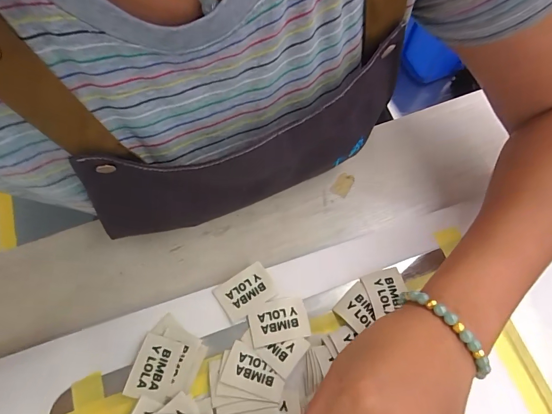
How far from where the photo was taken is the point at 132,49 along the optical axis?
7.93 inches

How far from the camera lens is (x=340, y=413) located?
0.18 metres

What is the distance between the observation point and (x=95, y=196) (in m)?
0.25

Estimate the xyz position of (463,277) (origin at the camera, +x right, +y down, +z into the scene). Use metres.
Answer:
(0.120, 0.045, 0.228)

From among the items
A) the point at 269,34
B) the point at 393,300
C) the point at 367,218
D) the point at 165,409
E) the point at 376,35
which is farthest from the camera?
the point at 367,218

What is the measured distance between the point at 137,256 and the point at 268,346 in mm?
157

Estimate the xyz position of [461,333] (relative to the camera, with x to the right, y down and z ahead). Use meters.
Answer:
(0.110, 0.075, 0.212)

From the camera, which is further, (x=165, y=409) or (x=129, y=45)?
(x=165, y=409)

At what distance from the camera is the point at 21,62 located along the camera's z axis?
184 millimetres

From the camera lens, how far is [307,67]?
0.771 ft

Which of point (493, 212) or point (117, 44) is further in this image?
point (493, 212)

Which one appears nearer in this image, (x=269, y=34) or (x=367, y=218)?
(x=269, y=34)

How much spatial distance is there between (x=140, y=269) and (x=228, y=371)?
0.13 meters

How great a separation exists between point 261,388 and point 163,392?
0.08m

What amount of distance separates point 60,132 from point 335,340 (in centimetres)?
24.5

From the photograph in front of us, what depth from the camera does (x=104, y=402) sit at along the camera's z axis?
284 millimetres

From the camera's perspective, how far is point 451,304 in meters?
0.23

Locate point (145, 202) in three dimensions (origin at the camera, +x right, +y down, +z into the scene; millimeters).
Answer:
(-97, -4, 263)

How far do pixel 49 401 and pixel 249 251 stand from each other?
20.2cm

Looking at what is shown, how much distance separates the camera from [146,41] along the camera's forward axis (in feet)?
0.63

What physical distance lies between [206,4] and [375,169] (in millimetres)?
245

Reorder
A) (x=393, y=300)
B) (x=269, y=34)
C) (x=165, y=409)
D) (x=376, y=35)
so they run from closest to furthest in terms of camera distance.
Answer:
(x=269, y=34)
(x=376, y=35)
(x=165, y=409)
(x=393, y=300)

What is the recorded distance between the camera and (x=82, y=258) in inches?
13.69
